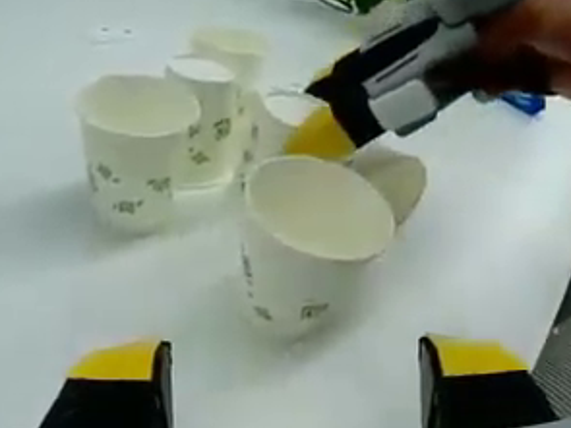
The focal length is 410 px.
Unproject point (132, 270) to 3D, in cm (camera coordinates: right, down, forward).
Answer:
(-9.2, 3.6, 23.6)

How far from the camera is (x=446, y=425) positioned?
0.234ft

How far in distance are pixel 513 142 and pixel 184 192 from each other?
52.3 cm

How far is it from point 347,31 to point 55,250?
77.0 cm

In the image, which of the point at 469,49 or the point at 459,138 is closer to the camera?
the point at 469,49

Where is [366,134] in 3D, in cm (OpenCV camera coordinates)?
(4.4, -4.3, 21.7)

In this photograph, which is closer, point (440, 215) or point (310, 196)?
point (310, 196)

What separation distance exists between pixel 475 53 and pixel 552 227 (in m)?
0.323

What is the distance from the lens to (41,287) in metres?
0.205

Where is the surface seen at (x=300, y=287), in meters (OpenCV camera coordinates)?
(0.007, 0.033, 0.184)

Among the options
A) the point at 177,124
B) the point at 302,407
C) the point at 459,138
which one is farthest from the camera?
the point at 459,138

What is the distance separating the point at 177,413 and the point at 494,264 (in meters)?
0.281

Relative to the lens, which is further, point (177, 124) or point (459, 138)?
point (459, 138)

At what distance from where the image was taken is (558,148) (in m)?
0.621

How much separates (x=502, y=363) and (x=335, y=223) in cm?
13.0

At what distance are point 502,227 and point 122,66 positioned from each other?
45.2 cm

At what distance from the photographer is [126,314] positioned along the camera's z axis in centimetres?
21.3

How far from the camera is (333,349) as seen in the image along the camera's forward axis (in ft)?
0.760

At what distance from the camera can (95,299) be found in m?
0.213

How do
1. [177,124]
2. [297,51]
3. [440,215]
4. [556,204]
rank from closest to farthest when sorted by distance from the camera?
[177,124] < [440,215] < [556,204] < [297,51]

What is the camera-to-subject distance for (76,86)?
0.372m

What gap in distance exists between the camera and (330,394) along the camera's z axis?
20.8 centimetres

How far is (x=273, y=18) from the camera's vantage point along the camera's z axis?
0.748 m
